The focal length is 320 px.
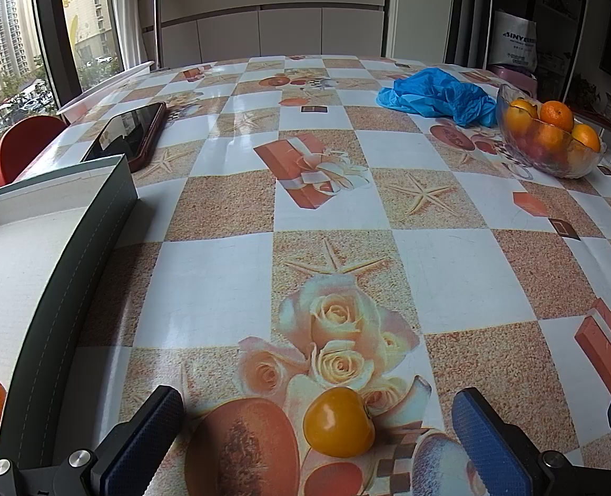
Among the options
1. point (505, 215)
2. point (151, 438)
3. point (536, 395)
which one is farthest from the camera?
point (505, 215)

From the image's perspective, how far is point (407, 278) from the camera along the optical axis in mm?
149

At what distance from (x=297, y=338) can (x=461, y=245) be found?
0.105 m

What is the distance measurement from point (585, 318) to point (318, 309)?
14.9cm

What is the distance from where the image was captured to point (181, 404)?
0.104m

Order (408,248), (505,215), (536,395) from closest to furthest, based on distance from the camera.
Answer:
(536,395) → (408,248) → (505,215)

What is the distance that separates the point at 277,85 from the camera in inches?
15.03

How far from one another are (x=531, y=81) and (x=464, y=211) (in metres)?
1.737

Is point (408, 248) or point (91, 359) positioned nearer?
point (91, 359)

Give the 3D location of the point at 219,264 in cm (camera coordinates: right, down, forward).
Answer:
(-4.2, 0.8, 15.8)

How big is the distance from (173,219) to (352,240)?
107 mm

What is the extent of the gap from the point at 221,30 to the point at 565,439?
1693mm

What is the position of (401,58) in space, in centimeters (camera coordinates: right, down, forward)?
(42.6, -89.9, 128.2)

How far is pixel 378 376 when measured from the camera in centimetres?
11.4

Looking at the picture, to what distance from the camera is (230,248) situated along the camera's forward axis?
166 millimetres

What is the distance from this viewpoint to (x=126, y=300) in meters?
0.142

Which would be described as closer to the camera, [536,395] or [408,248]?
[536,395]

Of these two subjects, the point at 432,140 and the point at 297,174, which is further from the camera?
the point at 432,140

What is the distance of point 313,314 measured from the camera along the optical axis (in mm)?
136

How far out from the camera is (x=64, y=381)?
10.8cm

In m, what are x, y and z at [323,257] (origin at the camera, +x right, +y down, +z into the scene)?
(0.009, 0.005, 0.159)

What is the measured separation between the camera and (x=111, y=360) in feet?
0.390

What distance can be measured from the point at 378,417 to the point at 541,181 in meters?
0.253
